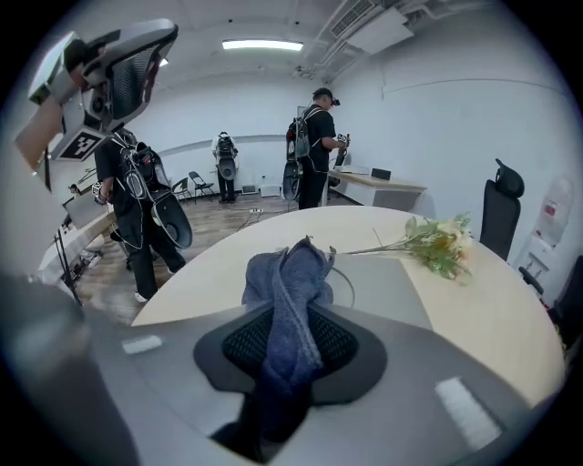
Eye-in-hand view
How far is the box at (383, 296) from where the picture was taken?
0.127 m
What's farther from the viewpoint: pixel (300, 167) or pixel (256, 189)?
pixel (256, 189)
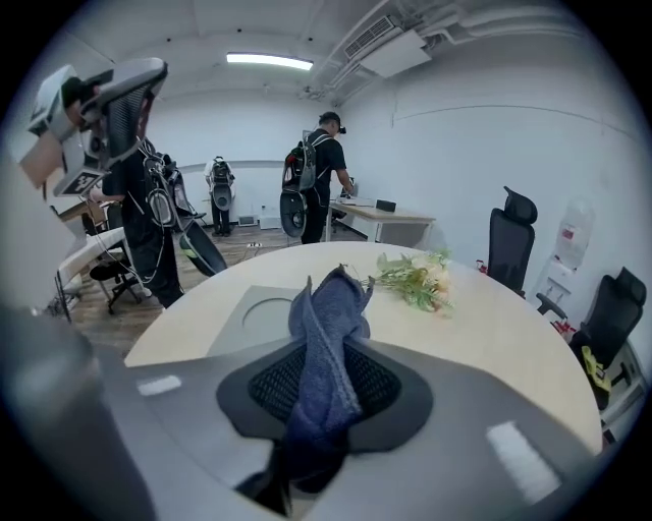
How far is pixel (385, 326) from where the picture was taken?
0.246 m
What's farther from the viewpoint: the person at (323, 173) or the box at (255, 316)?
the person
